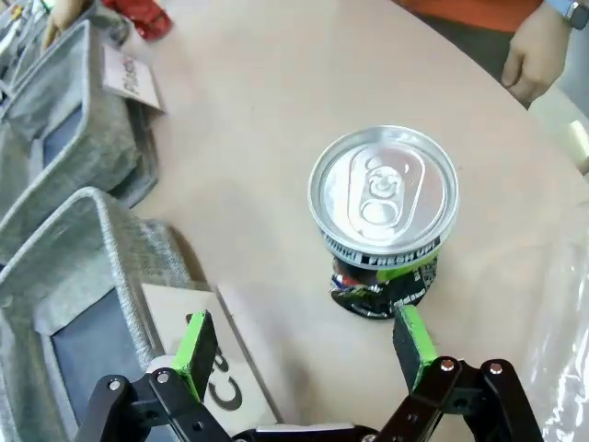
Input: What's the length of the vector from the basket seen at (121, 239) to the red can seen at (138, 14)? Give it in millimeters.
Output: 377 mm.
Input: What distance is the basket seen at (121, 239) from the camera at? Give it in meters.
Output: 0.194 m.
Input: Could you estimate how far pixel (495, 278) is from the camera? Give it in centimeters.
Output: 20.3 cm.
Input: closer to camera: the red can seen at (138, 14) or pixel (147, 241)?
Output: Pixel (147, 241).
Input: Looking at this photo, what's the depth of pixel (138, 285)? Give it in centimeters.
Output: 18.4 cm.
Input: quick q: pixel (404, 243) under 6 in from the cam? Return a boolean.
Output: True
